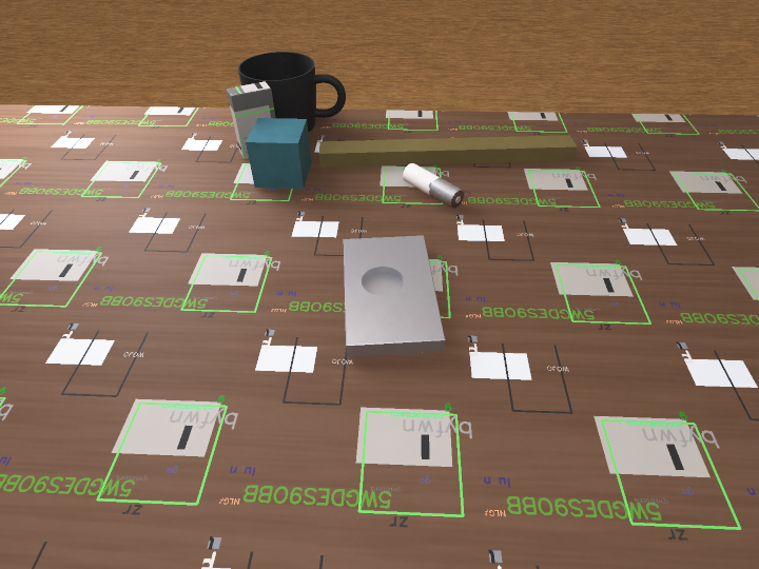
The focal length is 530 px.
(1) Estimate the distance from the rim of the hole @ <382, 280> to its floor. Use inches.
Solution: 0.3 inches
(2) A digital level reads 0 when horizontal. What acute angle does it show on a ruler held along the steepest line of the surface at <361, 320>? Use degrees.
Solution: 0 degrees
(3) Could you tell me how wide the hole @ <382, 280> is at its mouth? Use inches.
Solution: 1.4 inches
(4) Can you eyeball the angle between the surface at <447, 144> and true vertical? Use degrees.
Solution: 89 degrees
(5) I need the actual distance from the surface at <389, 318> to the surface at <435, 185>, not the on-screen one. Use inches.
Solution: 7.3 inches
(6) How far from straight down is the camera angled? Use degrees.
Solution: 46 degrees
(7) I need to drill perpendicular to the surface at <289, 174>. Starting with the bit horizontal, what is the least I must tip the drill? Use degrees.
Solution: 0 degrees
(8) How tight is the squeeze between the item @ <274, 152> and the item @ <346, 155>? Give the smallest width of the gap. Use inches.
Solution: 0.4 inches
